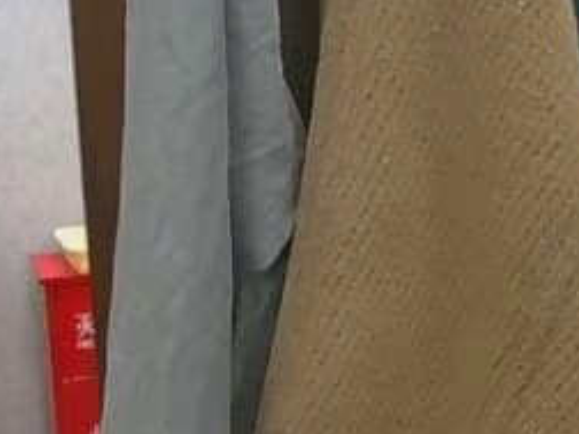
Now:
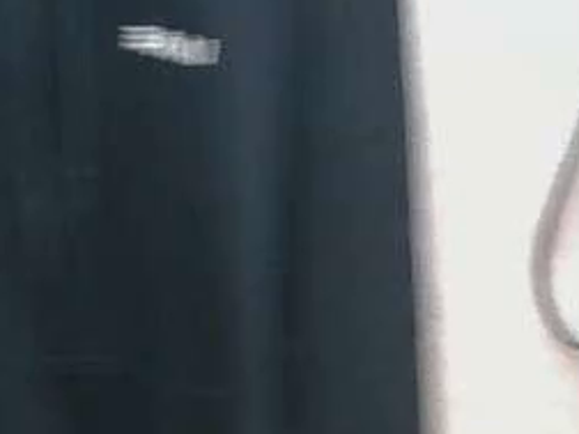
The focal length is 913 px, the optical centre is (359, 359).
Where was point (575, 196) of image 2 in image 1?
out of view
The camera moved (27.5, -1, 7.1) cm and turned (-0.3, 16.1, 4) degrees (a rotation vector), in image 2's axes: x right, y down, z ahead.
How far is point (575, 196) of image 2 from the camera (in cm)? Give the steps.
Same point in image 1: out of view, so can't triangulate
Depth by eye ≈ 135.9 cm
